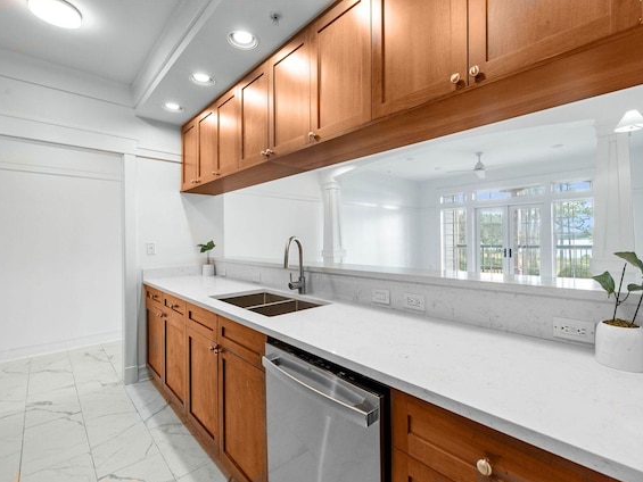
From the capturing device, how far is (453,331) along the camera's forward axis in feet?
4.13

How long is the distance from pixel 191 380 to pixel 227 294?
1.82ft

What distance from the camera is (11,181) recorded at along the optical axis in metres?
3.56

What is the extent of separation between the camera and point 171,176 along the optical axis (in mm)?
3190

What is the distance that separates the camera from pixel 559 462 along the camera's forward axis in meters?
0.60

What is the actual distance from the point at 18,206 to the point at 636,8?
4849 millimetres

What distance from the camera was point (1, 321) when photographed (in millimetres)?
3484

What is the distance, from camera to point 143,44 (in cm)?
237

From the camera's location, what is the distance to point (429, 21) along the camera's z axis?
118 cm

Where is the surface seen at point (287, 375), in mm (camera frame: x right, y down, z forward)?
(-122, 491, 1205)

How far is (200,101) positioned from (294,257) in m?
3.09

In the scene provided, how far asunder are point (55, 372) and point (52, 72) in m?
2.63

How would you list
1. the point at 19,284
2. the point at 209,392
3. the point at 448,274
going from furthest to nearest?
the point at 19,284 → the point at 209,392 → the point at 448,274

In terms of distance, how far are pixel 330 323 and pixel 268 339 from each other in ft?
0.89

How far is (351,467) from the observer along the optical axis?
3.25ft

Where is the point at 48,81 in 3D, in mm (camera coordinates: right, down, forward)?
(-2092, -1228, 2625)

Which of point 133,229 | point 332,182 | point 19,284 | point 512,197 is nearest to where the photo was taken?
point 133,229

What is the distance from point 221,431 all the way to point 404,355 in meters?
1.22

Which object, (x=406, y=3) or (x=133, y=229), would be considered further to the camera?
(x=133, y=229)

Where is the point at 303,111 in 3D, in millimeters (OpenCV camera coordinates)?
(-92, -678, 1736)

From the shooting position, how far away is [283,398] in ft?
4.15

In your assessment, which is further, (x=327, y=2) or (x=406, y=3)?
(x=327, y=2)

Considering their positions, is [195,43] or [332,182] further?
[332,182]
